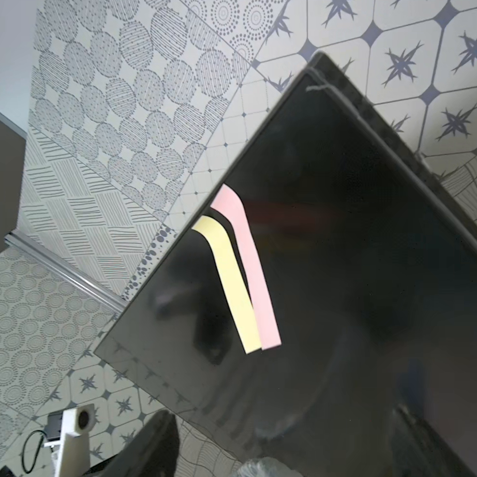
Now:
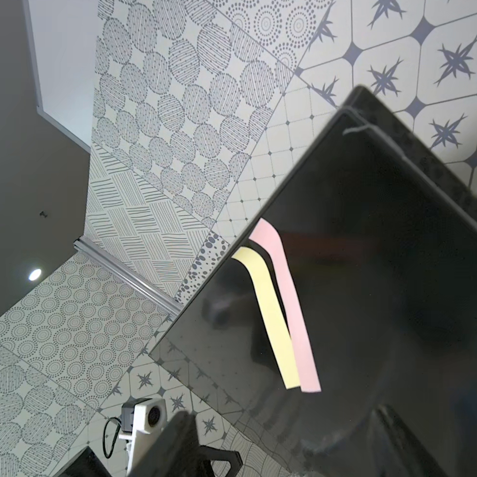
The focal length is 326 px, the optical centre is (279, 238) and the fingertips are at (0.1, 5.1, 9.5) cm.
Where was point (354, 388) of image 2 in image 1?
[308, 371]
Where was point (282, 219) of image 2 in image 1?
[245, 186]
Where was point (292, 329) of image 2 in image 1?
[253, 294]
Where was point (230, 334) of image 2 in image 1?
[174, 326]
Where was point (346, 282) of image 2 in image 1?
[305, 257]
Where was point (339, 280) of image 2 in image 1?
[299, 255]
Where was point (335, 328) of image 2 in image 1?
[293, 304]
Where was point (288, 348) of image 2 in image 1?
[249, 314]
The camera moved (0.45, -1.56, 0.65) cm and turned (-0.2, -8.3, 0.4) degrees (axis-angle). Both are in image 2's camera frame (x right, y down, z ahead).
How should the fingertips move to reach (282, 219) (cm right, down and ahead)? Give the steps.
Same point in image 1: (245, 186)
Lens distortion: small
Without the rotation = (245, 186) rotated by (0.2, 8.3, -0.4) degrees = (292, 185)
Shift in y = 185 - 219 = -34 px
Pixels from centre = 185 - 238 = -53 px
Depth = (focal length * move down - pixels from centre * move ahead) / shift = (326 * (-1.56) - (-53) * 0.65) / (-34) = (-508.56 - (-34.45)) / (-34) = -474.11 / (-34) = 13.9 cm
Right of the camera = (x - centre x) * depth / focal length = (282 - 279) * 13.9 / 326 = 0.1 cm
Down from the camera = (y - centre y) * depth / focal length = (219 - 238) * 13.9 / 326 = -0.8 cm
From the fingertips = (right, down, depth) - fingertips = (0.1, -0.8, 13.9) - (0.1, 5.1, 9.5) = (0.0, -5.9, 4.4) cm
Between the fingers? no
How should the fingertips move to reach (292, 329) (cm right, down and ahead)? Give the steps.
Same point in image 1: (253, 294)
Lens distortion: small
Without the rotation = (253, 294) rotated by (0.2, 8.3, -0.4) degrees = (301, 293)
Shift in y = 293 - 329 = -36 px
Pixels from centre = 293 - 238 = 55 px
Depth = (focal length * move down - pixels from centre * move ahead) / shift = (326 * (-1.56) - 55 * 0.65) / (-36) = (-508.56 - 35.75) / (-36) = -544.31 / (-36) = 15.1 cm
Right of the camera ≈ 0.6 cm
Down from the camera ≈ 4.0 cm
From the fingertips = (right, down, depth) - fingertips = (0.6, 4.0, 15.1) - (0.1, 5.1, 9.5) = (0.5, -1.1, 5.6) cm
Between the fingers? no
